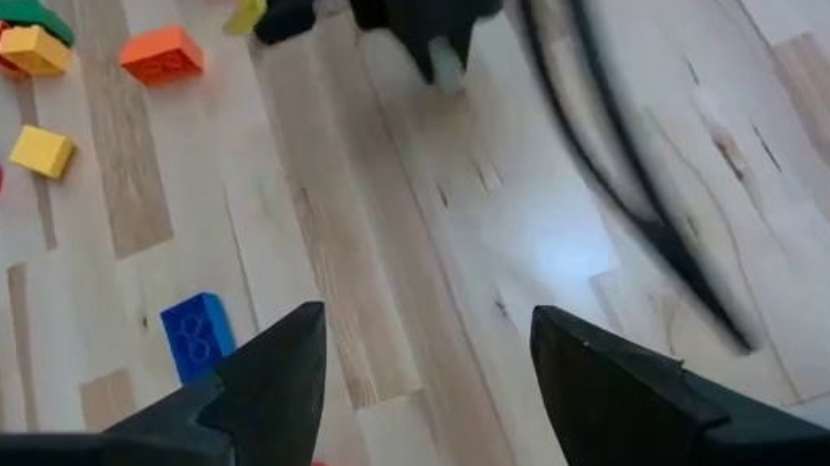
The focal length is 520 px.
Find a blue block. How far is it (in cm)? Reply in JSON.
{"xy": [195, 322], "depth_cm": 32.2}
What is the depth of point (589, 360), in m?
0.081
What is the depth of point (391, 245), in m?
0.329
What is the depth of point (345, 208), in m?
0.341
